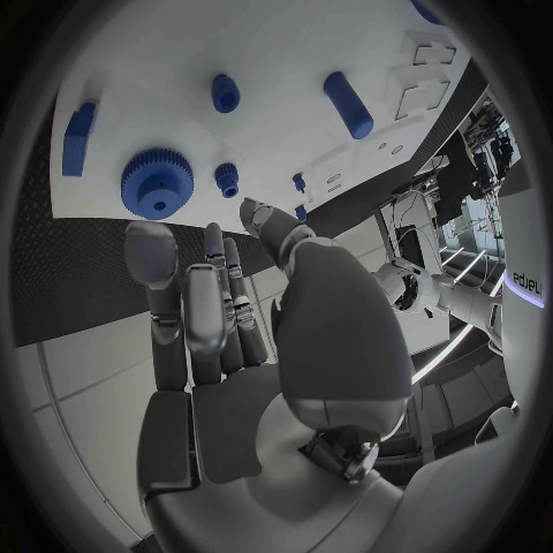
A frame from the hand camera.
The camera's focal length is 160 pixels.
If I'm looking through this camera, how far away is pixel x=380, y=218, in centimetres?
Around 79.4 centimetres
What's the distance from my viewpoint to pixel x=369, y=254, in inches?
Around 52.0 inches
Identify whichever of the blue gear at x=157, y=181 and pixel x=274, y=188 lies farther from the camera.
Pixel x=274, y=188
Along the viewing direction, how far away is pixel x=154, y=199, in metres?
Around 0.094 metres
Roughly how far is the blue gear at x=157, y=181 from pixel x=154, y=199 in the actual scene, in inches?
Around 0.5 inches
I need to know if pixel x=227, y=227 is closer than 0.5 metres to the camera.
Yes
